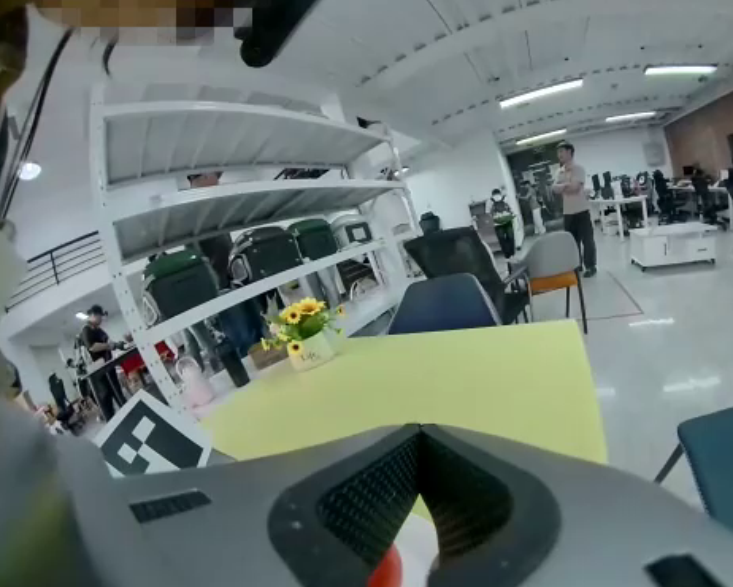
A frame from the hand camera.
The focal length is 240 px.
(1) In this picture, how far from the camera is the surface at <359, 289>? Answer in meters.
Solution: 2.626 meters
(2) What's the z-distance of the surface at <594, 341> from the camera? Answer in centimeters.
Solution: 120.1 centimeters
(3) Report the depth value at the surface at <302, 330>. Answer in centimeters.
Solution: 62.3 centimeters
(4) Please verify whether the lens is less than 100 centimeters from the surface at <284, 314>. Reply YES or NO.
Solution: YES
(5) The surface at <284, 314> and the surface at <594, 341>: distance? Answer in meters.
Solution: 1.912 meters
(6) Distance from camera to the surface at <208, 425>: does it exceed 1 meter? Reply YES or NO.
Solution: NO
